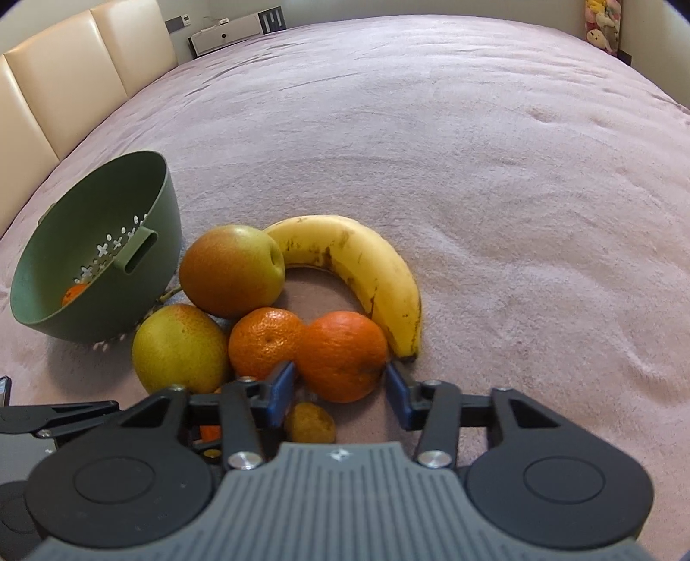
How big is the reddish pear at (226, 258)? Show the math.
Actual size ≈ 5.4 cm
Edge pixels: (214, 227), (249, 313)
Size in the image = √((249 - 214)² + (313 - 227)²) = 93 px
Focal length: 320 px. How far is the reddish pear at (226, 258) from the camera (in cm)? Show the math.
Depth = focal length × actual size / size in the image = 320 × 5.4 / 93 = 18.6 cm
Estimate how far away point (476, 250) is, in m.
0.209
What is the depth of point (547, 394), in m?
0.144
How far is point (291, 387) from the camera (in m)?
0.127
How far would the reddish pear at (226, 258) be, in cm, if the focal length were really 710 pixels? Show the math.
Depth = focal length × actual size / size in the image = 710 × 5.4 / 93 = 41.2 cm
